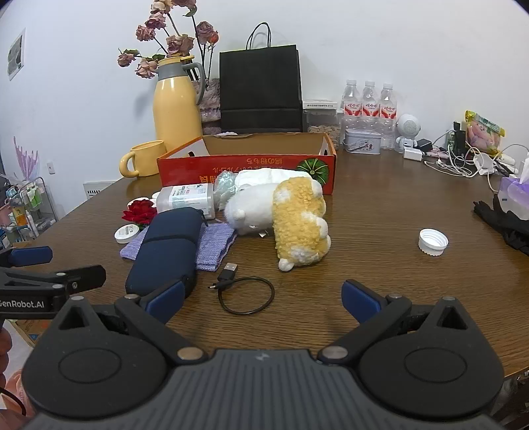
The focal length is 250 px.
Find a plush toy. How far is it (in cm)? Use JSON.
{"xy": [298, 206], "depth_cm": 25.1}
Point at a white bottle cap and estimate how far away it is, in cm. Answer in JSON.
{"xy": [432, 240], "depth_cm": 24.9}
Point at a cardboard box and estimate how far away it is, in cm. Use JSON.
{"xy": [199, 160], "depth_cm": 41.3}
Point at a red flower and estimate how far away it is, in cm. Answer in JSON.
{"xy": [140, 212], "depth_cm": 33.6}
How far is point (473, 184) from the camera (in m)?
0.453
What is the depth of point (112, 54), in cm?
76.5
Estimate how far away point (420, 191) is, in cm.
41.9
